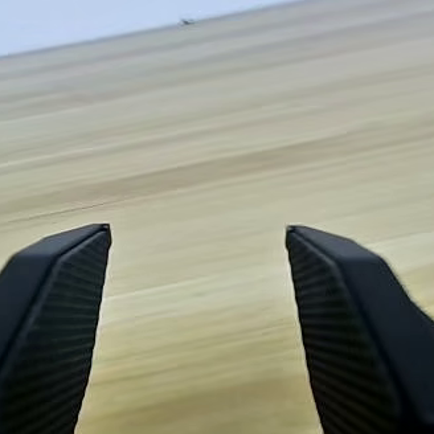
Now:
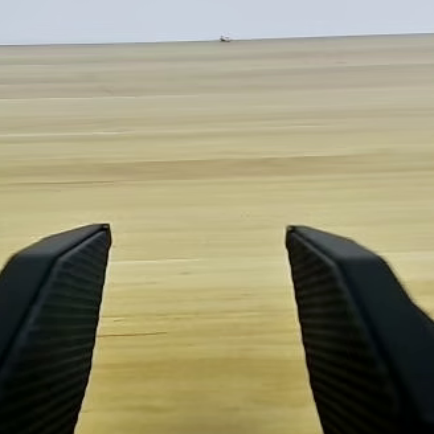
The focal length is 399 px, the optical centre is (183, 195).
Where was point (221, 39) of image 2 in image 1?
[183, 21]
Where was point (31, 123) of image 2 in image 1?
[11, 150]
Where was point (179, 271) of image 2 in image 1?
[189, 294]
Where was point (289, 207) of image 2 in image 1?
[286, 203]
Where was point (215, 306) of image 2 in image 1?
[231, 326]
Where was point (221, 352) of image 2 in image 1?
[245, 375]
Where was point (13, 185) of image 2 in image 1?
[7, 224]
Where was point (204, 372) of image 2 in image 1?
[232, 400]
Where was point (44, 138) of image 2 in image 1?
[27, 164]
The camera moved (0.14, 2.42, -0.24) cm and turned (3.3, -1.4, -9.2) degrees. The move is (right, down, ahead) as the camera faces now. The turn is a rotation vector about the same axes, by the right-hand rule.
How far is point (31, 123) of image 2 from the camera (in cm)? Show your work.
Same point in image 1: (11, 150)
Lens distortion: small
With the camera's turn undone = (11, 150) rotated by (-3.3, 1.4, 9.2) degrees = (31, 148)
Parallax in y = 148 - 123 = 25 px
Pixels from centre = 148 - 195 = -47 px
Depth = (focal length × move down - pixels from centre × move ahead) / parallax = (399 × 2.42 - (-47) × (-0.24)) / 25 = (965.58 - 11.28) / 25 = 954.3 / 25 = 38.2 cm
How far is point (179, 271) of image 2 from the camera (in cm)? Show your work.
Same point in image 1: (189, 294)
Lens distortion: small
With the camera's turn undone = (189, 294) rotated by (-3.3, 1.4, 9.2) degrees = (181, 319)
Parallax in y = 319 - 271 = 48 px
Pixels from centre = 319 - 195 = 124 px
Depth = (focal length × move down - pixels from centre × move ahead) / parallax = (399 × 2.42 - 124 × (-0.24)) / 48 = (965.58 - (-29.76)) / 48 = 995.34 / 48 = 20.7 cm
